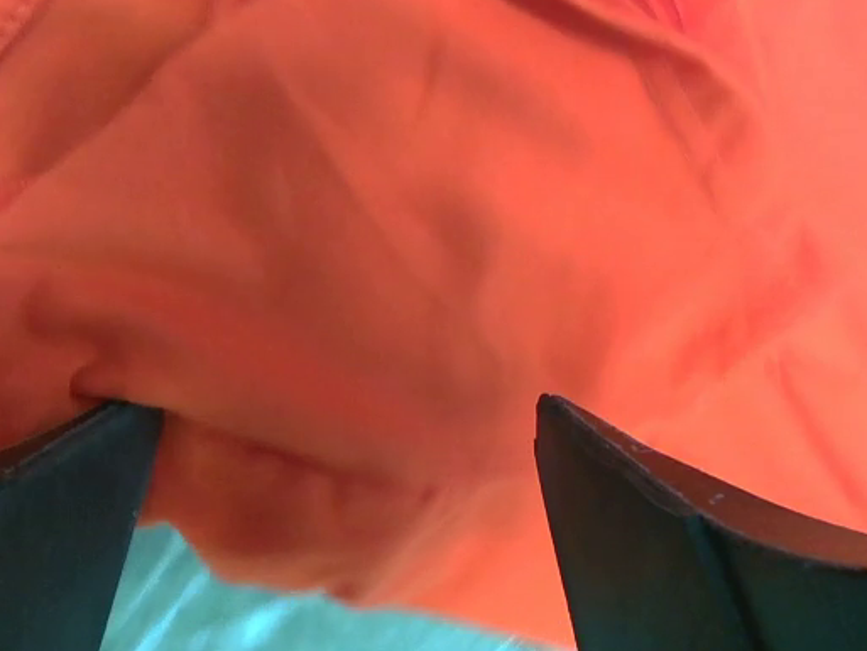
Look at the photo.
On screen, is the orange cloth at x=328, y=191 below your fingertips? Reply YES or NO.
NO
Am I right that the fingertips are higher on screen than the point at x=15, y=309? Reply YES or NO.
NO
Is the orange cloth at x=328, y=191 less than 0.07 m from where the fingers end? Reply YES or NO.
YES
